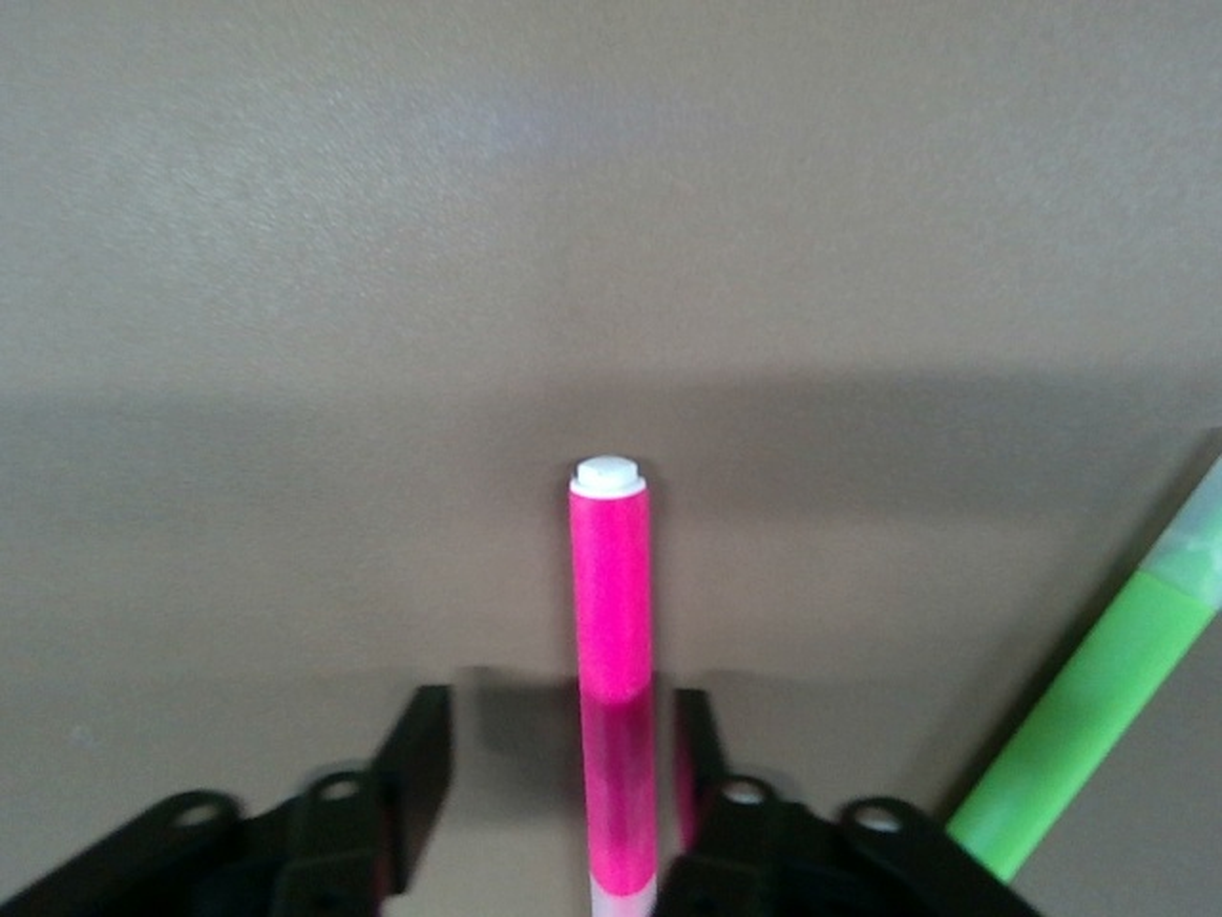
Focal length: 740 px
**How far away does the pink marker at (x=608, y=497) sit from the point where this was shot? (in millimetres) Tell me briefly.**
In this image, the depth of the pink marker at (x=608, y=497) is roughly 141 millimeters.

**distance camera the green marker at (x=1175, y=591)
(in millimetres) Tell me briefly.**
The depth of the green marker at (x=1175, y=591) is 147 millimeters.

